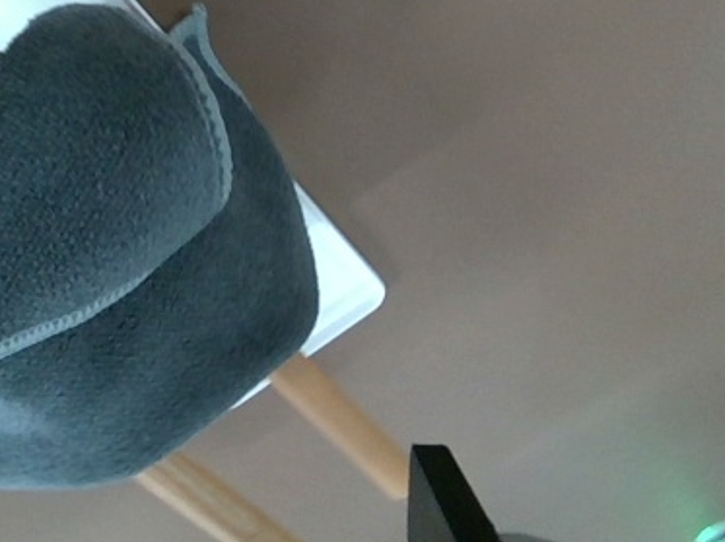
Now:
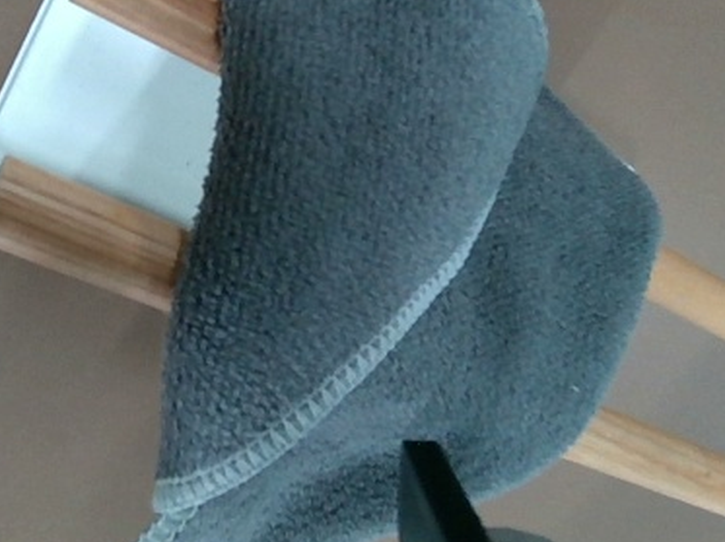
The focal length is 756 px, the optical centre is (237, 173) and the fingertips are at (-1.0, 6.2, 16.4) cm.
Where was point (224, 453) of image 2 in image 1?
out of view
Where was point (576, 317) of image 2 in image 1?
[174, 388]
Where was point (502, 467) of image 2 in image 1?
[66, 471]
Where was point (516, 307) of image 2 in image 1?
[122, 365]
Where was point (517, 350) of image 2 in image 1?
[108, 395]
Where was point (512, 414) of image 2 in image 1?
[85, 437]
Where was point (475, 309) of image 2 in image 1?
[89, 354]
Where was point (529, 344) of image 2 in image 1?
[120, 394]
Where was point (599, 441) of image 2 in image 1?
[168, 481]
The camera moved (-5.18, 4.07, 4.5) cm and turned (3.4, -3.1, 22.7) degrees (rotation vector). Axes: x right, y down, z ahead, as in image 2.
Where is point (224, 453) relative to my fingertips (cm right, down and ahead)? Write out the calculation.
Match in image 1: out of view, so can't triangulate
Depth by eye ≈ 13.0 cm
Right of the camera = (x - centre x) · depth / focal length = (224 - 237) · 13.0 / 756 = -0.2 cm
Down from the camera = (y - centre y) · depth / focal length = (453 - 173) · 13.0 / 756 = 4.8 cm
Offset = (right, down, depth) - fingertips = (-0.2, 4.8, 13.0) - (-1.0, 6.2, 16.4) = (0.8, -1.4, -3.4) cm
Would closing now pinch that exact spot? maybe
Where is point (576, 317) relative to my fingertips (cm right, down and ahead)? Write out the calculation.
Match in image 1: (174, 388)
Lens distortion: small
Without the rotation = (174, 388) rotated by (-3.4, 3.1, -22.7) degrees = (312, 436)
Parallax in x = 312 - 576 = -264 px
Pixels from centre = 312 - 237 = 75 px
Depth = (focal length · move right - pixels from centre · move ahead) / parallax = (756 · (-5.18) - 75 · 4.5) / (-264) = (-3916.08 - 337.5) / (-264) = -4253.58 / (-264) = 16.1 cm
Right of the camera = (x - centre x) · depth / focal length = (576 - 237) · 16.1 / 756 = 7.2 cm
Down from the camera = (y - centre y) · depth / focal length = (317 - 173) · 16.1 / 756 = 3.1 cm
Offset = (right, down, depth) - fingertips = (7.2, 3.1, 16.1) - (-1.0, 6.2, 16.4) = (8.2, -3.1, -0.3) cm
Would closing now pinch that exact spot? no
